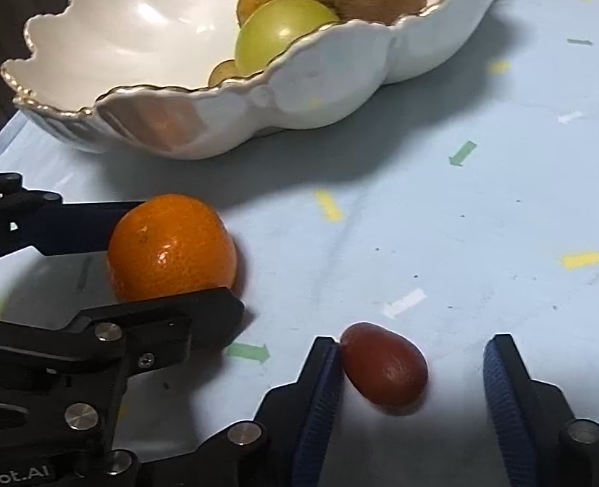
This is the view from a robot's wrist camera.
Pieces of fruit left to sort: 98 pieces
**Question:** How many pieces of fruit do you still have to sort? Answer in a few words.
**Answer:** 98 pieces

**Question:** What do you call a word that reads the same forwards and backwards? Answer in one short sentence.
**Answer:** It is called a palindrome.

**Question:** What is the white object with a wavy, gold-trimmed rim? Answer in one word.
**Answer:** Bowl

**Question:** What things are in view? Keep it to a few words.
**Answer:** Bowl of fruit, orange fruit, red oval fruit, grippers, patterned tablecloth

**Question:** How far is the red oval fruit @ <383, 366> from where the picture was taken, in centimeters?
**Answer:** 11.2 cm

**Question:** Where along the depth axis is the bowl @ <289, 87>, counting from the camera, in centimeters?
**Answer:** 12.7 cm

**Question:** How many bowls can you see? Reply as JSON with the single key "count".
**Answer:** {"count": 1}

